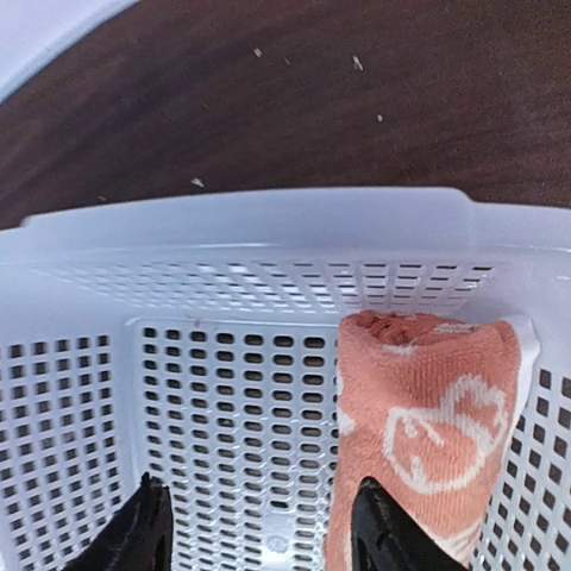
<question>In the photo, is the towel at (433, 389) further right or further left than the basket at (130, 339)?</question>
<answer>right</answer>
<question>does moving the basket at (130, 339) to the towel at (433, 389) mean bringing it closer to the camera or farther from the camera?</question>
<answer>closer</answer>
